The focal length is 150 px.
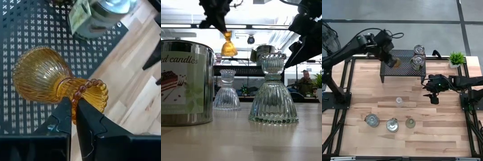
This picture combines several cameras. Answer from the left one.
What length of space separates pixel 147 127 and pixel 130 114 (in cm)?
7.4

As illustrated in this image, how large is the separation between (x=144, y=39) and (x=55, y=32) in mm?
380

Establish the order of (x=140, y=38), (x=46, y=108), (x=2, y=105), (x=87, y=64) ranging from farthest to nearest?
(x=140, y=38) → (x=87, y=64) → (x=46, y=108) → (x=2, y=105)

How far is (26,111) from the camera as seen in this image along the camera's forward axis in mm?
226

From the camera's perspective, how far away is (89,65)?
0.280 meters

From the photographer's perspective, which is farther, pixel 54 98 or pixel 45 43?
pixel 45 43

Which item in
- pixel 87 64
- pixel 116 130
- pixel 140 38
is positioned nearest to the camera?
pixel 116 130

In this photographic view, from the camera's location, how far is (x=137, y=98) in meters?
0.485

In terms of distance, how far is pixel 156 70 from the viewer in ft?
1.745

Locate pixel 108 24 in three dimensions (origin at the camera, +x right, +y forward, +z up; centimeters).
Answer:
(4.2, 22.8, 8.5)

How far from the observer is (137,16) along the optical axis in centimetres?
53.7

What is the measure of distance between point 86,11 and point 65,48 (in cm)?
8.6

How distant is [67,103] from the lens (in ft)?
0.301

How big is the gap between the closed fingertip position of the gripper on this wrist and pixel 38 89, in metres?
0.044

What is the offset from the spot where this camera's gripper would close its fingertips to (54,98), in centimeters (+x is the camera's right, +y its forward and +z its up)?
(-1.9, 2.3, 0.4)

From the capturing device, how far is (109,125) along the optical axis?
6.8 cm

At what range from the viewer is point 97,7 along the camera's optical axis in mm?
193

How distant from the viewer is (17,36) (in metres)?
0.236

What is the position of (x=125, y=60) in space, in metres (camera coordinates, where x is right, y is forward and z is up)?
(0.141, 0.489, 0.065)

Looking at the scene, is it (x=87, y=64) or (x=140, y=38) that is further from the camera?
(x=140, y=38)

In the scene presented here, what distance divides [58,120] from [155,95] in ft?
1.684

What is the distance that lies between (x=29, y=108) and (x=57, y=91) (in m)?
0.122

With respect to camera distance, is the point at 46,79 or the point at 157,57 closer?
the point at 46,79

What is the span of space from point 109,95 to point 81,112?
0.377 meters

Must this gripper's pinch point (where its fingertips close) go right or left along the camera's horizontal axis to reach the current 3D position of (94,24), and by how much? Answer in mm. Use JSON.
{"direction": "right", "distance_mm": 26}

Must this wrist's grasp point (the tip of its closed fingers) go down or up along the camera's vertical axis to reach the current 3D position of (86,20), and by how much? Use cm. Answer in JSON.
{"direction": "up", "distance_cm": 10.4}

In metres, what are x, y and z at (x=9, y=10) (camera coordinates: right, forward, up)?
(-0.123, 0.235, 0.121)
